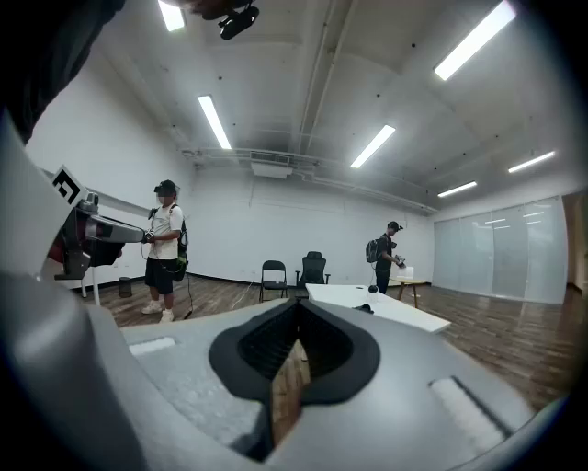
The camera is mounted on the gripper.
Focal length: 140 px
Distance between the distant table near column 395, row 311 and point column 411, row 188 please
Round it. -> Roughly 4.6 m.
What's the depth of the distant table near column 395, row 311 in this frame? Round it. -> Somewhere near 0.6 m.
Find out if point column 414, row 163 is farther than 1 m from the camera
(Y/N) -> Y
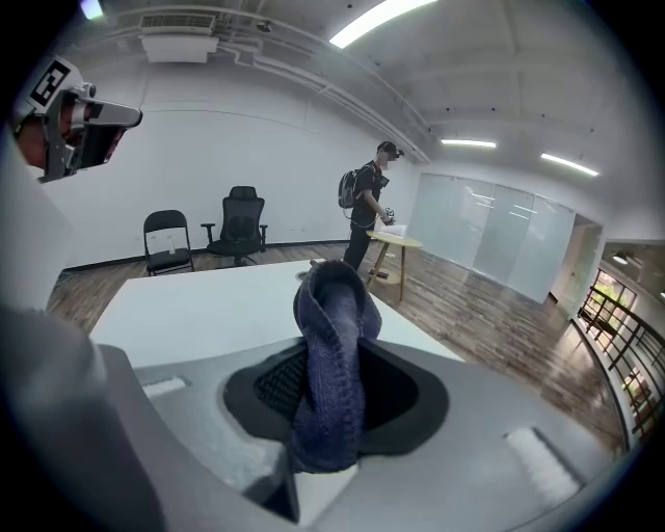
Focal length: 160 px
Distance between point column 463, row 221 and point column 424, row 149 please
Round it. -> Roughly 2.2 m.
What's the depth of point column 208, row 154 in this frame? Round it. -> Somewhere near 1.4 m.
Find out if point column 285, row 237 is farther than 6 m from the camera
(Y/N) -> N
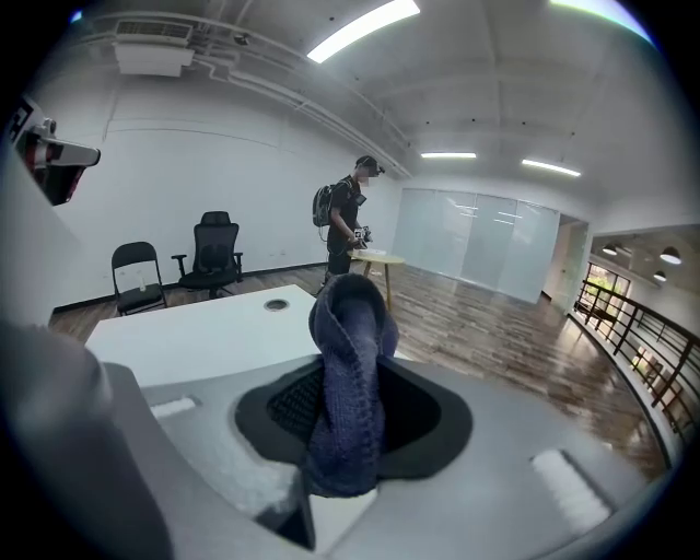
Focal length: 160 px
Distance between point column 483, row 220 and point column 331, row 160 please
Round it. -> Roughly 3.4 m.
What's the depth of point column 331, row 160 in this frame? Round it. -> Somewhere near 2.6 m.
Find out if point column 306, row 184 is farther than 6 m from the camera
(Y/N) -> N
